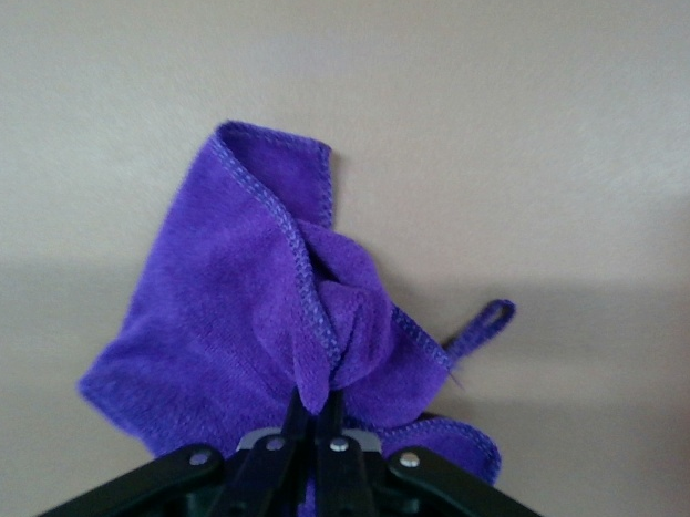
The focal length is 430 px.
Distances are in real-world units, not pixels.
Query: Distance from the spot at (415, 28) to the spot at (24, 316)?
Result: Roughly 21.2 centimeters in a straight line.
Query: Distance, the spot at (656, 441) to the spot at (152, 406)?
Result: It comes to 21.1 centimeters.
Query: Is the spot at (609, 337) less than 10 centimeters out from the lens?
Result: no
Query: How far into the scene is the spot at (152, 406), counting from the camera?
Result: Looks like 16.3 centimeters.
